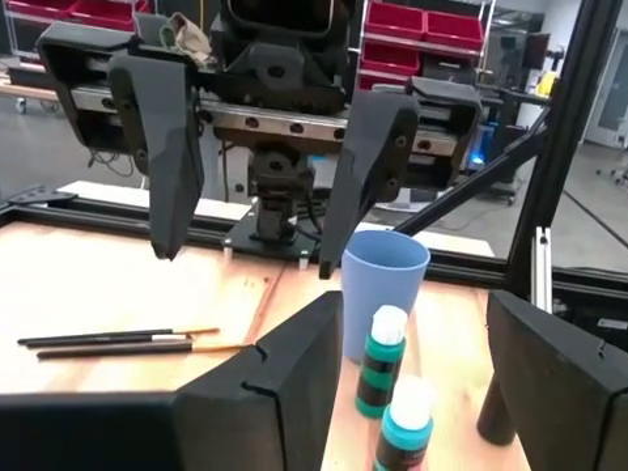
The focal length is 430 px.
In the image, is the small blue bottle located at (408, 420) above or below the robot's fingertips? below
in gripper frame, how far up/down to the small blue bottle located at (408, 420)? down 5.7 inches
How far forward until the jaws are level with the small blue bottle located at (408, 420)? 4.5 inches
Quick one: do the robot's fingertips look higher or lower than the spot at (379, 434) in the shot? higher
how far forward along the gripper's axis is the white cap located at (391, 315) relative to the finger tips 8.0 inches
